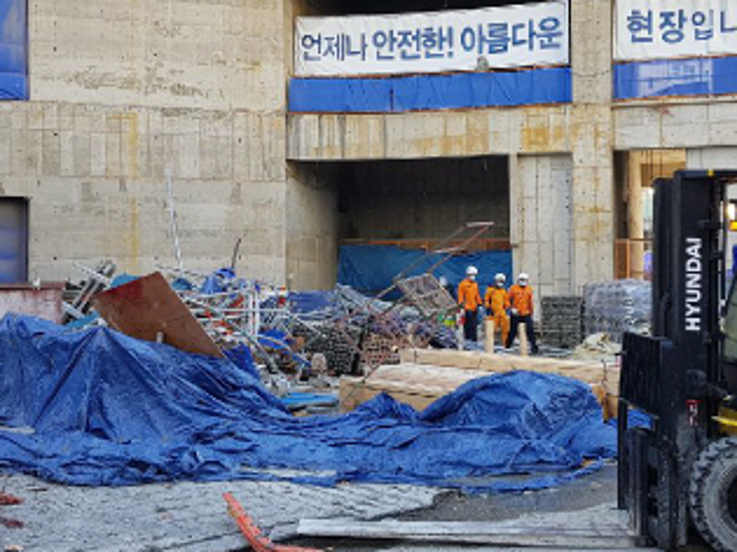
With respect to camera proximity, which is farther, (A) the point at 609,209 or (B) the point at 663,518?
(A) the point at 609,209

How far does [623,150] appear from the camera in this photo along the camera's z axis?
25859 mm

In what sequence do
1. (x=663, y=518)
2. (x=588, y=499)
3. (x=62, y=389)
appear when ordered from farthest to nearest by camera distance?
(x=62, y=389) > (x=588, y=499) > (x=663, y=518)

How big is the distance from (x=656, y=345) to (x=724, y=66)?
63.4 feet

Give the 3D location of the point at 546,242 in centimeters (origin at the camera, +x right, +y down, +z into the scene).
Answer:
(427, -82, 2615)

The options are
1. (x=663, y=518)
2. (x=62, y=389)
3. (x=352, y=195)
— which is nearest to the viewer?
(x=663, y=518)

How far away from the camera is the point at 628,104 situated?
25410mm

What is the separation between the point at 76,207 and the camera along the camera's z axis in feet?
81.6

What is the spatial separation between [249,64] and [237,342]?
11.1 meters

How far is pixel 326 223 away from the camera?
96.6 feet

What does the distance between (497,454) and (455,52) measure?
17344 mm

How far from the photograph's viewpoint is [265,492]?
9.59 m

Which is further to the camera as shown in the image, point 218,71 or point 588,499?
point 218,71

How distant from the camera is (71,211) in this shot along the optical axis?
24862 millimetres

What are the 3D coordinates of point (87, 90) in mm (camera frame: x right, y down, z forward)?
(-6330, -4206, 24962)

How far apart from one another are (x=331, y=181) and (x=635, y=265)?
8706 millimetres

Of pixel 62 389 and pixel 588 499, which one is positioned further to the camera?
pixel 62 389

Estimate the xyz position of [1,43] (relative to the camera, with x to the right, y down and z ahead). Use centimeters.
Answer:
(-809, -514, 2443)

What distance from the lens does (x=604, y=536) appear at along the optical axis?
7.55 meters

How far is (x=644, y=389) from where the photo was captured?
7609 millimetres

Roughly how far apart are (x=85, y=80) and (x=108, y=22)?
4.79 feet

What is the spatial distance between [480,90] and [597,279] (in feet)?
17.5

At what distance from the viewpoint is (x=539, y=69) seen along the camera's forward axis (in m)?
26.0
